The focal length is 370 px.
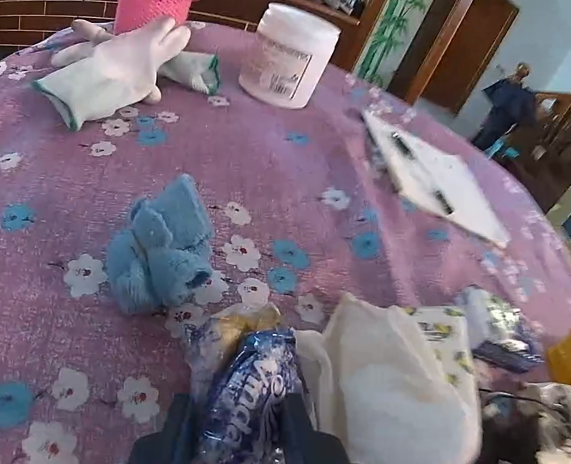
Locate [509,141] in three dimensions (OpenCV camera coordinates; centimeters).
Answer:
(206.4, -93.1, 292.4)

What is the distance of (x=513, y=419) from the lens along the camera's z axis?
0.544 feet

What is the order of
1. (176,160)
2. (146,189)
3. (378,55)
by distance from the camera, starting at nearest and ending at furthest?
(146,189)
(176,160)
(378,55)

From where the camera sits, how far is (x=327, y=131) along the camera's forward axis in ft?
1.29

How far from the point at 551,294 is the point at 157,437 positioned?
19.29 inches

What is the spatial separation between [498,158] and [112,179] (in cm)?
353.1

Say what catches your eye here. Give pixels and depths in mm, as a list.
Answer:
- crinkly blue-and-white plastic packet (248, 414): 103 mm

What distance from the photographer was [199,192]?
24.3cm

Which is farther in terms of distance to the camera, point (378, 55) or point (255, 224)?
point (378, 55)

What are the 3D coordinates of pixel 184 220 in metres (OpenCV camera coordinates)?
(-0.043, -0.006, 0.156)

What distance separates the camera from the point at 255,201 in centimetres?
25.7

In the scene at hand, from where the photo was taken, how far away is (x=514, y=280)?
13.83 inches

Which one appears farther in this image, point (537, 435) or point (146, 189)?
point (146, 189)

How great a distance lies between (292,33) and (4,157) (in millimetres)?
288

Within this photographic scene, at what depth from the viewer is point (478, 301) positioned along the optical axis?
24.1 cm

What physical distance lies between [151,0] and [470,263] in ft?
1.31

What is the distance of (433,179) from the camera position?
0.42 metres

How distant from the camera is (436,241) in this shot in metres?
0.32
